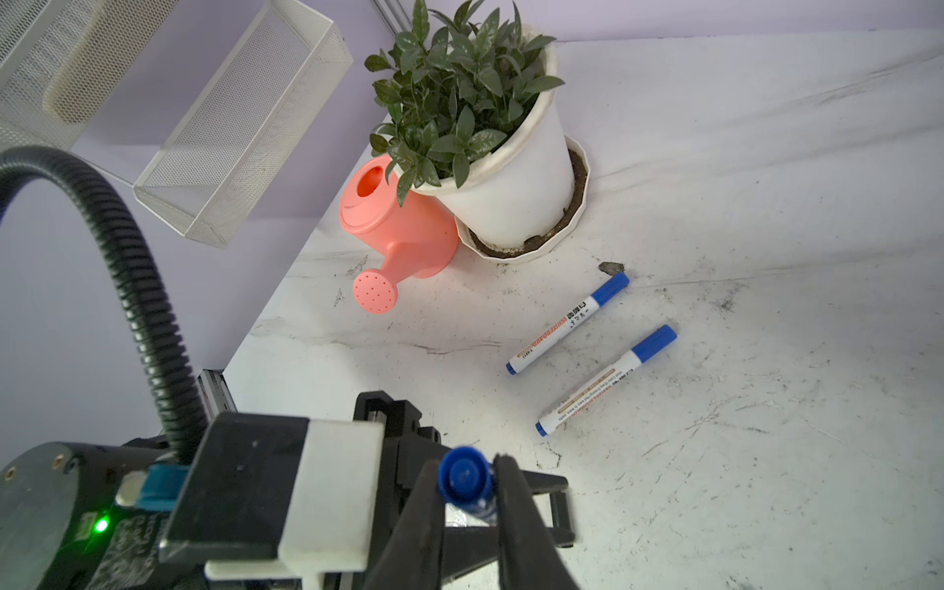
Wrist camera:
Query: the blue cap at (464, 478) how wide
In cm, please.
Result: 1.3 centimetres.
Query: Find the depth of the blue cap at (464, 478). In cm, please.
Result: 7.8 centimetres.
